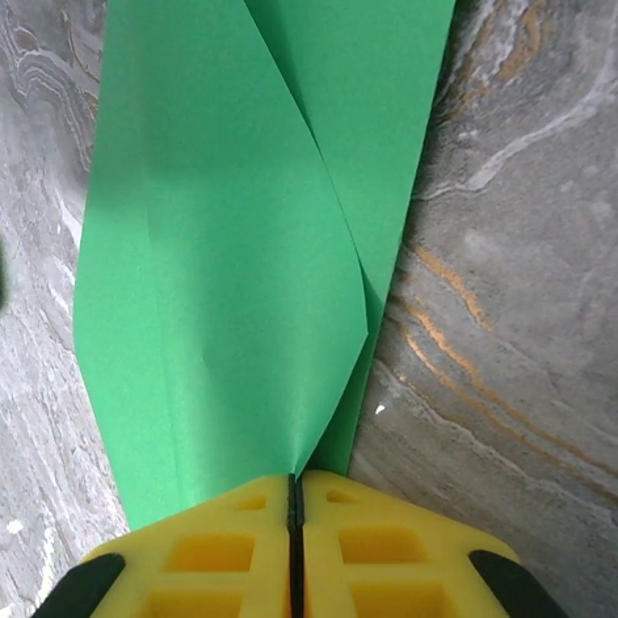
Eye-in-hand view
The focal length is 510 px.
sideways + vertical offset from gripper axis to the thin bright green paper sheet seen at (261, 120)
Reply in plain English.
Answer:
Shift 0.6 cm to the left and 6.3 cm up.
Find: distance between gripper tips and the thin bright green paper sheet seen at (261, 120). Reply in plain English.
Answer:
Distance from the fingertips to the thin bright green paper sheet: 6.7 cm.
